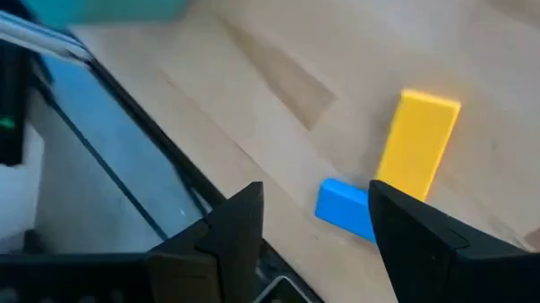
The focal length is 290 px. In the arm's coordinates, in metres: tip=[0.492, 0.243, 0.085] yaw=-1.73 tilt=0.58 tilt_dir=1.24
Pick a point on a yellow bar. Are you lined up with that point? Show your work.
Yellow bar: pixel (418, 142)
Spot straight below the gripper: (382, 144)
Offset right in the picture ≈ 0.021 m
Offset up in the picture ≈ 0.007 m
Picture right, in the arm's axes = (cos(yaw), sin(yaw)) = (cos(-1.73), sin(-1.73)) = (-0.159, -0.987)
Picture up, in the arm's axes = (-sin(yaw), cos(yaw)) = (0.987, -0.159)
Move = offset right * picture right + offset up * picture up = 0.021 * (-0.159, -0.987) + 0.007 * (0.987, -0.159) = (0.004, -0.022) m
Goal = tip + move = (0.492, 0.243) + (0.004, -0.022) = (0.496, 0.221) m
Distance to move = sqrt(0.004^2 + (-0.022)^2) = 0.022 m
Lined up (within 0.02 m)? 0.022 >= 0.02, so no
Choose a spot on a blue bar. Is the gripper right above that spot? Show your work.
Blue bar: pixel (345, 207)
Spot straight below the gripper: (382, 144)
Offset right in the picture ≈ -0.016 m
Offset up in the picture ≈ -0.039 m
Picture right, in the arm's axes = (cos(yaw), sin(yaw)) = (cos(-1.73), sin(-1.73)) = (-0.159, -0.987)
Picture up, in the arm's axes = (-sin(yaw), cos(yaw)) = (0.987, -0.159)
Move = offset right * picture right + offset up * picture up = -0.016 * (-0.159, -0.987) + (-0.039) * (0.987, -0.159) = (-0.036, 0.022) m
Goal = tip + move = (0.492, 0.243) + (-0.036, 0.022) = (0.456, 0.265) m
Distance to move = sqrt((-0.036)^2 + 0.022^2) = 0.042 m
Lined up (within 0.02 m)? 0.042 >= 0.02, so no
